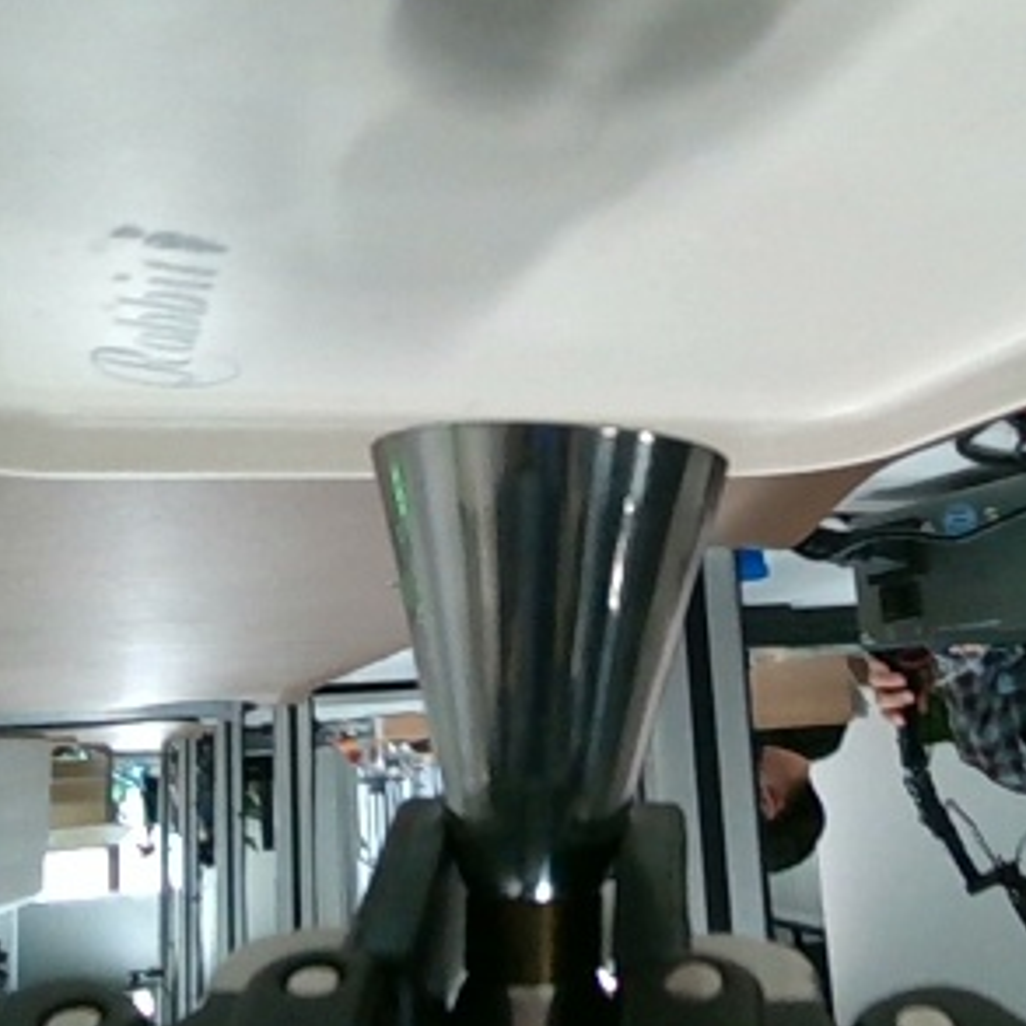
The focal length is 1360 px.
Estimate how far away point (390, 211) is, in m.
0.19
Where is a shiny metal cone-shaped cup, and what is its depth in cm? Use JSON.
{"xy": [551, 541], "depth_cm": 13.4}
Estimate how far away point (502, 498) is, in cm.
13.4
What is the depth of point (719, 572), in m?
0.55
